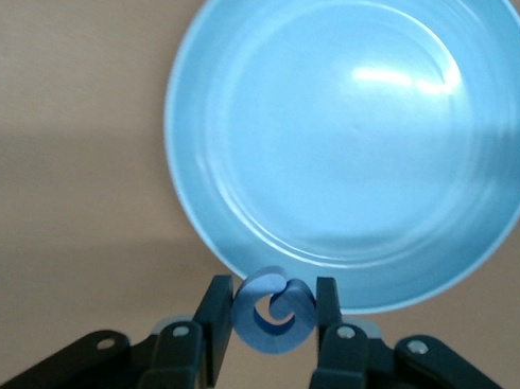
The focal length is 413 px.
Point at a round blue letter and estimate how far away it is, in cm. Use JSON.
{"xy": [273, 309], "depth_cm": 15.3}
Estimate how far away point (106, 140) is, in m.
0.225
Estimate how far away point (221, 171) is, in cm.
22.1
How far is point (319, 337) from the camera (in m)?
0.129
